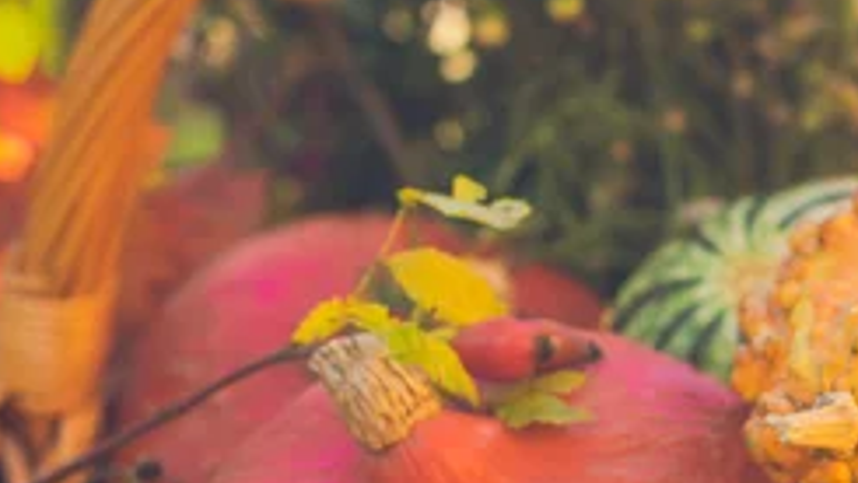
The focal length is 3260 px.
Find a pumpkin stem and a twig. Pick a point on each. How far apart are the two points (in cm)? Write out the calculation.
Pumpkin stem: at (372, 390), depth ≈ 94.4 cm
Twig: at (127, 439), depth ≈ 102.2 cm
Gap in the image plane ≈ 8.0 cm
Depth gap = 102.2 - 94.4 = 7.8 cm
Distance = sqrt(gap in the image plane^2 + depth gap^2) = sqrt(8.0^2 + 7.8^2) = 11.2 cm
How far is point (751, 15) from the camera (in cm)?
127.4
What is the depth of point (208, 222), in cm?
127.8
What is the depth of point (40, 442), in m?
1.116
